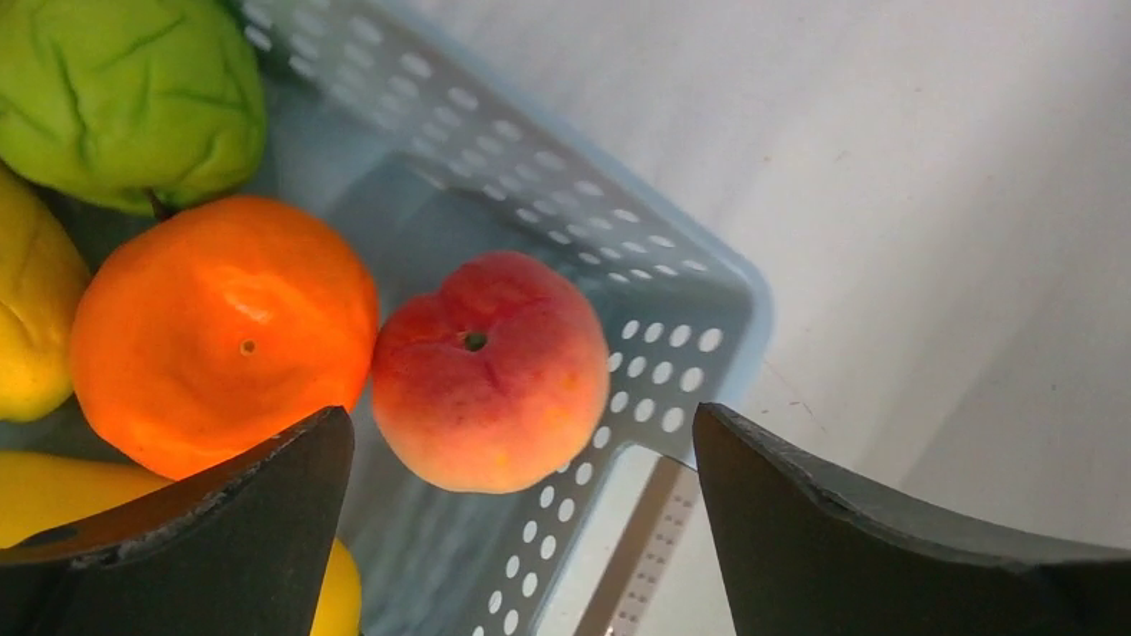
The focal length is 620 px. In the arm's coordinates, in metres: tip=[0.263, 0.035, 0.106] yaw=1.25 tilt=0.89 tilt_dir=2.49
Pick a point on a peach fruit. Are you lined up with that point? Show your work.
Peach fruit: at (490, 381)
Where the gripper would land if it went straight down: (482, 407)
Offset right in the picture ≈ 0.003 m
Offset up in the picture ≈ 0.007 m
Picture right, in the arm's axes = (cos(yaw), sin(yaw)) = (cos(1.25), sin(1.25)) = (0.315, 0.949)
Picture up, in the arm's axes = (-sin(yaw), cos(yaw)) = (-0.949, 0.315)
Move = offset right × picture right + offset up × picture up = 0.003 × (0.315, 0.949) + 0.007 × (-0.949, 0.315) = (-0.006, 0.005) m
New position = tip + move = (0.263, 0.035) + (-0.006, 0.005) = (0.257, 0.040) m
Distance to move = √((-0.006)² + 0.005²) = 0.008 m
Lined up (within 0.02 m)? 0.008 < 0.02, so yes
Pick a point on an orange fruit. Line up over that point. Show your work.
Orange fruit: at (224, 333)
Where the gripper would land if it went straight down: (482, 407)
Offset right in the picture ≈ -0.067 m
Offset up in the picture ≈ 0.022 m
Picture right, in the arm's axes = (cos(yaw), sin(yaw)) = (cos(1.25), sin(1.25)) = (0.315, 0.949)
Picture up, in the arm's axes = (-sin(yaw), cos(yaw)) = (-0.949, 0.315)
Move = offset right × picture right + offset up × picture up = -0.067 × (0.315, 0.949) + 0.022 × (-0.949, 0.315) = (-0.042, -0.057) m
New position = tip + move = (0.263, 0.035) + (-0.042, -0.057) = (0.221, -0.022) m
Distance to move = √((-0.042)² + (-0.057)²) = 0.071 m
Lined up already (within 0.02 m)? 0.071 ≥ 0.02, so no
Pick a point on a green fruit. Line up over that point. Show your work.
Green fruit: at (118, 86)
Where the gripper would land if it went straight down: (482, 407)
Offset right in the picture ≈ -0.088 m
Offset up in the picture ≈ 0.081 m
Picture right, in the arm's axes = (cos(yaw), sin(yaw)) = (cos(1.25), sin(1.25)) = (0.315, 0.949)
Picture up, in the arm's axes = (-sin(yaw), cos(yaw)) = (-0.949, 0.315)
Move = offset right × picture right + offset up × picture up = -0.088 × (0.315, 0.949) + 0.081 × (-0.949, 0.315) = (-0.105, -0.058) m
New position = tip + move = (0.263, 0.035) + (-0.105, -0.058) = (0.158, -0.023) m
Distance to move = √((-0.105)² + (-0.058)²) = 0.120 m
Lined up already (within 0.02 m)? 0.120 ≥ 0.02, so no
